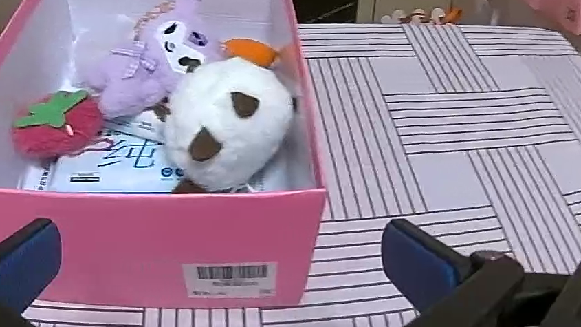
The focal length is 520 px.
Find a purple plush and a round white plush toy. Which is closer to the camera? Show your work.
Purple plush: pixel (139, 75), depth ≈ 36.3 cm
Round white plush toy: pixel (231, 112), depth ≈ 29.9 cm
Depths: 29.9 < 36.3
Closer: round white plush toy
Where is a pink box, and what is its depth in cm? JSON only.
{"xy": [128, 249], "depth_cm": 24.9}
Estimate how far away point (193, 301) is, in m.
0.28
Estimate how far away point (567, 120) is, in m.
0.41
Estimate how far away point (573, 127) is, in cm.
39.7
